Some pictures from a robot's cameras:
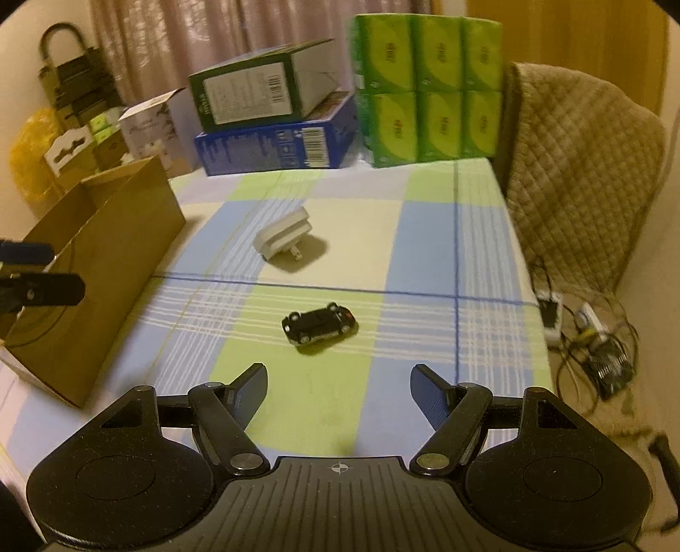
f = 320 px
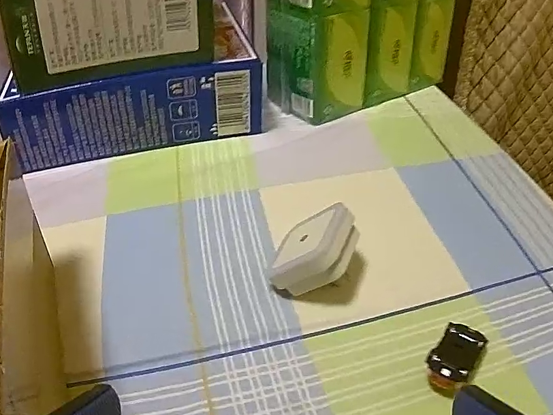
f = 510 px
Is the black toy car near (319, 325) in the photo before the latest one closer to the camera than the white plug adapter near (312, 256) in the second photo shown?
Yes
